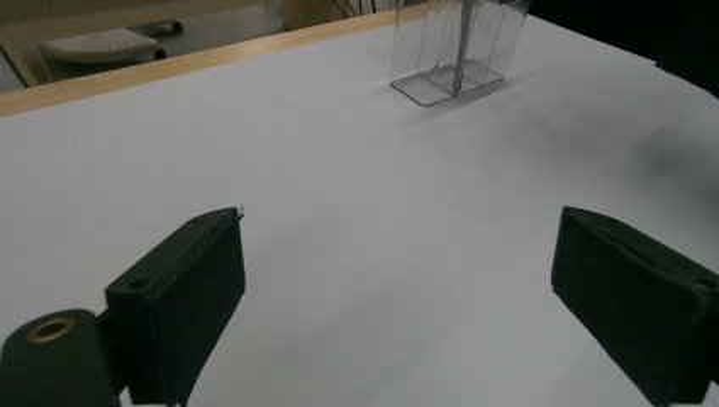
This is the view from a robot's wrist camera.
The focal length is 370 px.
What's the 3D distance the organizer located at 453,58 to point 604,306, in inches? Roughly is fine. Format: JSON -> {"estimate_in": 12}
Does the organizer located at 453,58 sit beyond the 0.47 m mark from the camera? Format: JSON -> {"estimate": false}
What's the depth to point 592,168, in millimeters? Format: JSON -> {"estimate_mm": 307}
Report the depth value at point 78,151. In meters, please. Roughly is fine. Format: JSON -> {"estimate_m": 0.30}
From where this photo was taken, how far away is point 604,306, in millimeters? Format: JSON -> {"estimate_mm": 78}
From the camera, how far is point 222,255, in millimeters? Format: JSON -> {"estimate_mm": 84}
